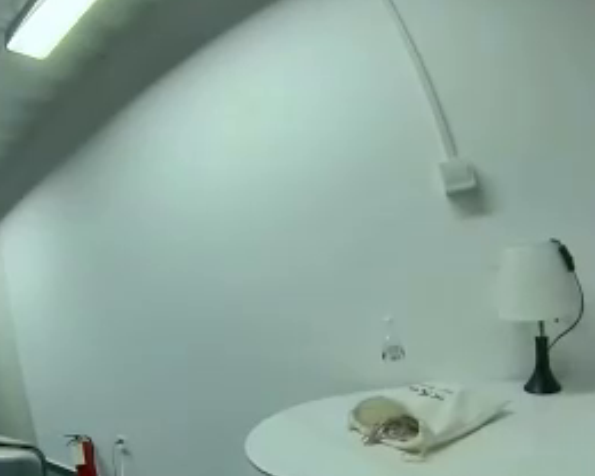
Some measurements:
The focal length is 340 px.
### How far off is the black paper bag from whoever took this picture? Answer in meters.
I don't see any black paper bag in this image.

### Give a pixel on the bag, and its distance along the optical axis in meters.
(417, 419), 0.62m

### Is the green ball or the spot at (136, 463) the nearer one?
I can't tell, because I don't see any green ball.

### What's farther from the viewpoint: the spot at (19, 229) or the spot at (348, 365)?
The spot at (19, 229)

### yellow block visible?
No

